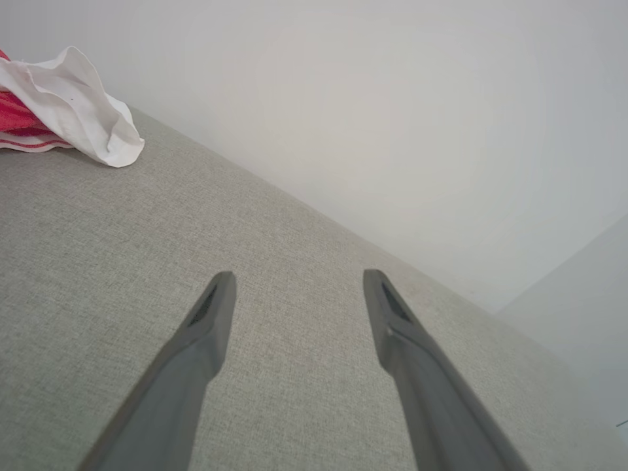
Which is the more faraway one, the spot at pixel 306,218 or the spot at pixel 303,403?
spot at pixel 306,218
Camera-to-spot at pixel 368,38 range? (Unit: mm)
460
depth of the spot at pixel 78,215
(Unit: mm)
228
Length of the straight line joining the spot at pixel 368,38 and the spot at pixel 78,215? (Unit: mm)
442
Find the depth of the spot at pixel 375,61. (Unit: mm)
479
